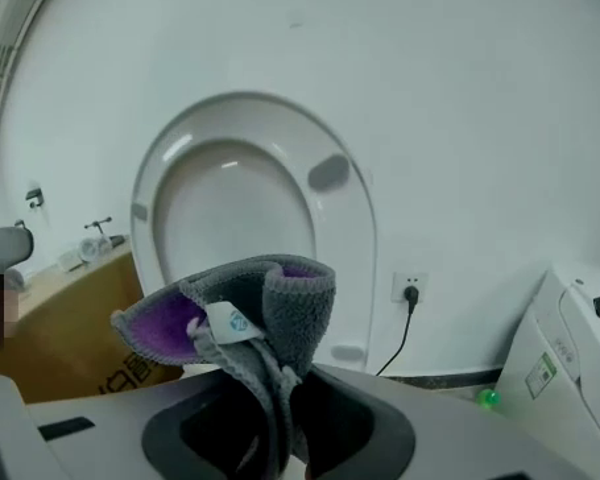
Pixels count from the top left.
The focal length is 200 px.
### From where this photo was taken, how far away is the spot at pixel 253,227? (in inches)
Around 9 in

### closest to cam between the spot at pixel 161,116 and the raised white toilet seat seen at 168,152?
The raised white toilet seat seen at 168,152

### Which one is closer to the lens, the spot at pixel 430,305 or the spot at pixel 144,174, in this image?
The spot at pixel 144,174

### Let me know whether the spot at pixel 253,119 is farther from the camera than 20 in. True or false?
False

